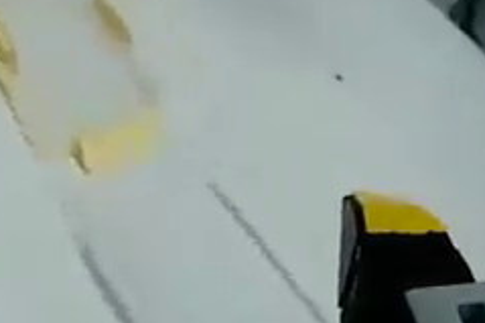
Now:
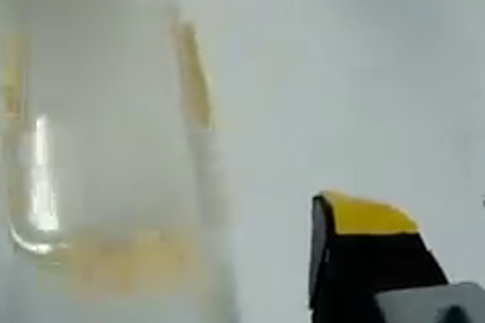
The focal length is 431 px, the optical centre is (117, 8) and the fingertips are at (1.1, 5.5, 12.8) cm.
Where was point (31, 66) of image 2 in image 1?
[8, 24]
